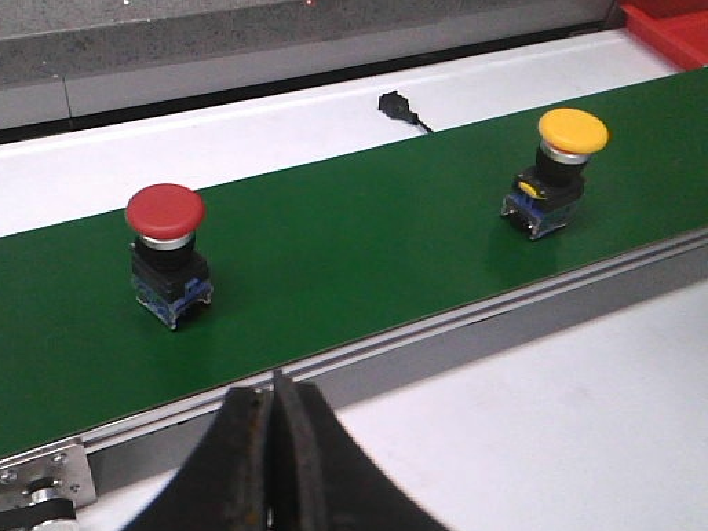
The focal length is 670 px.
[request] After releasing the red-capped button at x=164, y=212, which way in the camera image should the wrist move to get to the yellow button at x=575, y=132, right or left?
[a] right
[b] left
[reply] [a] right
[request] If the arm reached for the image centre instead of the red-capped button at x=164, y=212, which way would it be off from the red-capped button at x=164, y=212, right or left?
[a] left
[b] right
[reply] [b] right
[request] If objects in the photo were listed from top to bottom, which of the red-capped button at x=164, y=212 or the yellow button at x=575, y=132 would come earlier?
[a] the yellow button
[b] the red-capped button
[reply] [a] the yellow button
